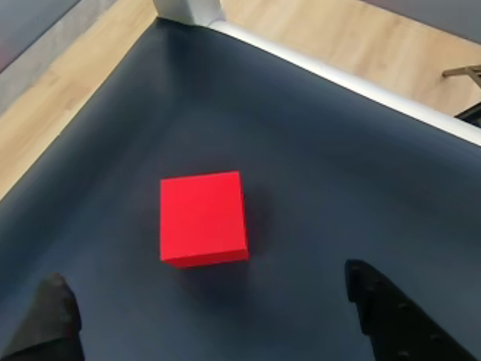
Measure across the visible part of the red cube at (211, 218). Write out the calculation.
Physical size ≈ 3.0 cm
Edges: (159, 225), (245, 215)
Size in pixels = sqrt((245 - 159)^2 + (225 - 215)^2) = 87 px
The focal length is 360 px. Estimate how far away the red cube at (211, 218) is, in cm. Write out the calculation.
Distance = focal length * physical size / size in pixels = 360 * 3.0 / 87 = 12.4 cm
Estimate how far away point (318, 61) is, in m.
0.194
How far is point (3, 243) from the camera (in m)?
0.153
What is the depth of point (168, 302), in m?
0.144
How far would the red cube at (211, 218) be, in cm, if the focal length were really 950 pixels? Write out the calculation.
Distance = focal length * physical size / size in pixels = 950 * 3.0 / 87 = 32.8 cm
